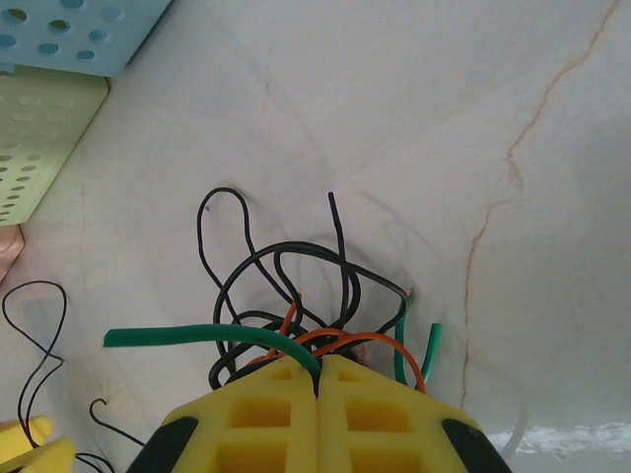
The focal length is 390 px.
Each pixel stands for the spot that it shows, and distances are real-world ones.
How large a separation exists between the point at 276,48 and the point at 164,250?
12.2cm

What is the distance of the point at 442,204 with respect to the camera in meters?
0.115

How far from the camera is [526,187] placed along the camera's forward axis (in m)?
0.101

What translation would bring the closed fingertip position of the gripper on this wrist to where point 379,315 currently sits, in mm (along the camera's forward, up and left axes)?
(40, 6, -21)

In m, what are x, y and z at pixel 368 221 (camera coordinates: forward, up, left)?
(0.131, 0.005, -0.018)

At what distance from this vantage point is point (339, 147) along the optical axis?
0.439ft

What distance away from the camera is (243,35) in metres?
0.153

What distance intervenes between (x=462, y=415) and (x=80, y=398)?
356 mm

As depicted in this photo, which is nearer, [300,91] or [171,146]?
[300,91]

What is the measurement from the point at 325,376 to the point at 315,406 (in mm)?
11

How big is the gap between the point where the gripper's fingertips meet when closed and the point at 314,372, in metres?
0.015

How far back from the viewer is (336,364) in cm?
8.5

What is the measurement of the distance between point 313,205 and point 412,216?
0.039m

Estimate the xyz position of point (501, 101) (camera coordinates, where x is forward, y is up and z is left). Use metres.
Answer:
(0.102, 0.036, -0.050)

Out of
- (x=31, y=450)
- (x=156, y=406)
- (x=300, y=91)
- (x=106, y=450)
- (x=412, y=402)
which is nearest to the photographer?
(x=412, y=402)

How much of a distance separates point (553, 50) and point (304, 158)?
8.1 centimetres

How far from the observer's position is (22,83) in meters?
0.181

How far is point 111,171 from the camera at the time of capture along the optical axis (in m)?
0.233

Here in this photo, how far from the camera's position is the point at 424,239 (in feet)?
0.394

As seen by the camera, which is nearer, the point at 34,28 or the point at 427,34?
the point at 427,34

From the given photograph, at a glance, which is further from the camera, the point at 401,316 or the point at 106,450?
the point at 106,450

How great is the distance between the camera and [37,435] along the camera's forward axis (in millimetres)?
313

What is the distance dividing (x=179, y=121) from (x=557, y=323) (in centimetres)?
17.3

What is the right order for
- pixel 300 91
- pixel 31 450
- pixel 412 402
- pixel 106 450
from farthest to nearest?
pixel 106 450 > pixel 31 450 > pixel 300 91 > pixel 412 402

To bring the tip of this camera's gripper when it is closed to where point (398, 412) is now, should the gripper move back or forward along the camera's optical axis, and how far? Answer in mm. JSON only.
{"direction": "back", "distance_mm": 24}

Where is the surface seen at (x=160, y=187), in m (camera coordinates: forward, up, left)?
(0.204, 0.026, 0.081)

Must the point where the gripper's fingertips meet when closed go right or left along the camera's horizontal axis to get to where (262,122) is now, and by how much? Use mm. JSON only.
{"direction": "left", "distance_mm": 21}
